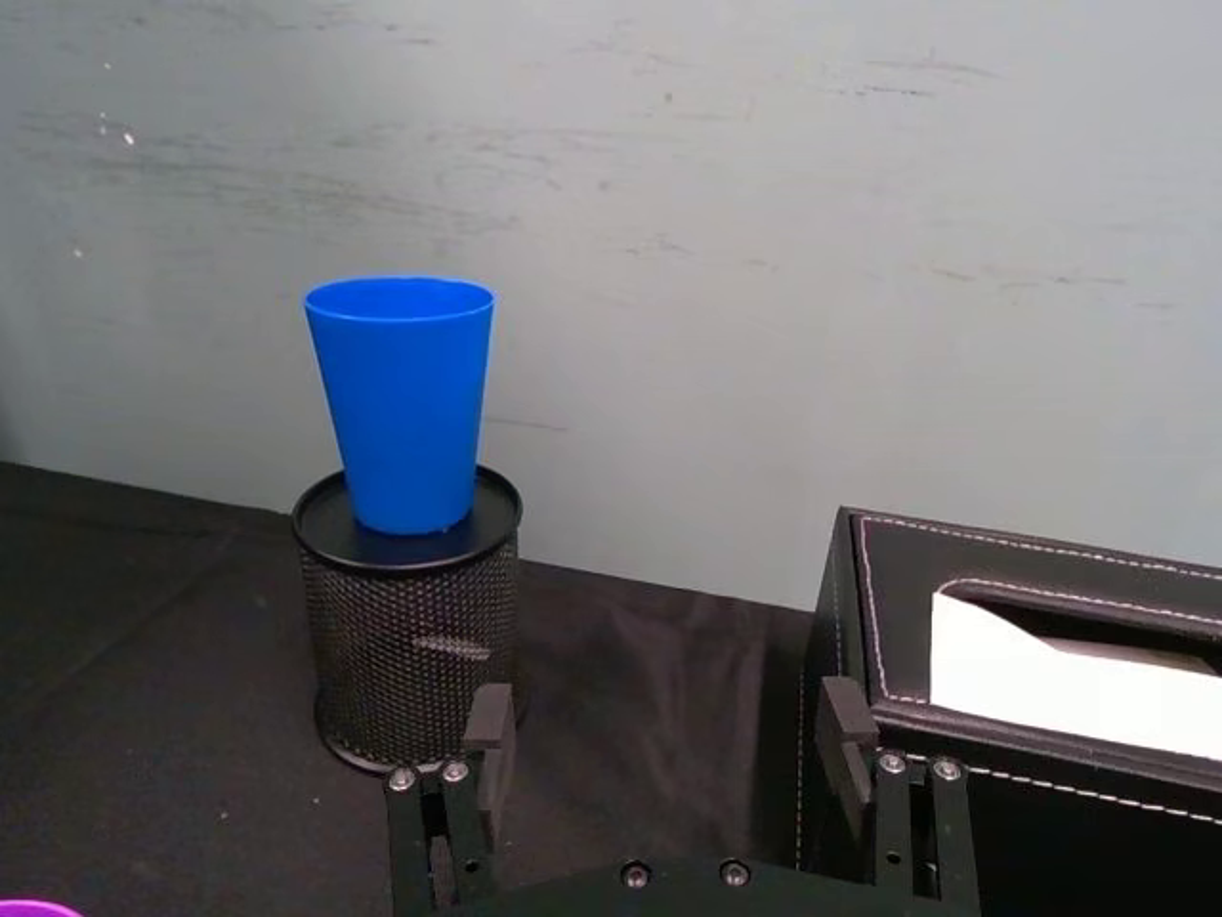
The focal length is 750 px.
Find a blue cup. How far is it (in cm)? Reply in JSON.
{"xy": [401, 342], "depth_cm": 22.5}
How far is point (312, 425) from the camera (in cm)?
78.4
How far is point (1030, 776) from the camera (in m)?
0.193
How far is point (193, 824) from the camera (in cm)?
26.3
